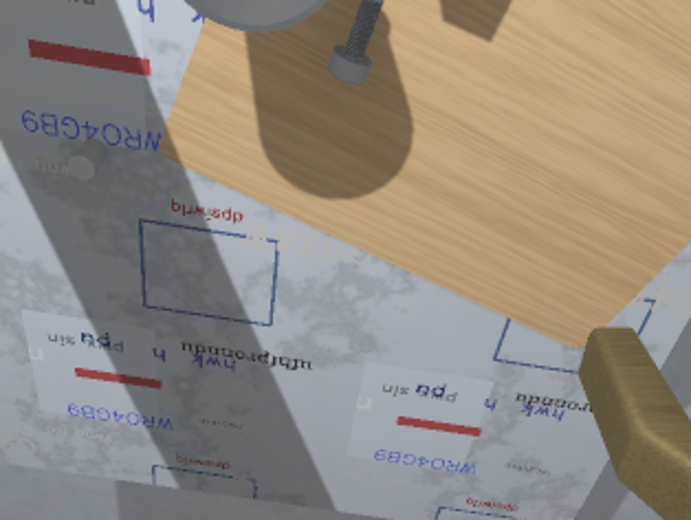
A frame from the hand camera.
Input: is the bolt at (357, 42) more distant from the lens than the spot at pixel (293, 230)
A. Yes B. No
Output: B
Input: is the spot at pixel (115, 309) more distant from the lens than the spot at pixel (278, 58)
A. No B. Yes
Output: B
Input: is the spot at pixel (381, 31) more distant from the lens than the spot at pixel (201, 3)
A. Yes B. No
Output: A
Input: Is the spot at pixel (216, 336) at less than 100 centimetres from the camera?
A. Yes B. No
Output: A
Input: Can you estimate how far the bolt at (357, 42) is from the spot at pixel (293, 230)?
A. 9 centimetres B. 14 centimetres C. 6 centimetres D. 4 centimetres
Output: B
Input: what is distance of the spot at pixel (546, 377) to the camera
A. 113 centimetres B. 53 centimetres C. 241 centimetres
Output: B
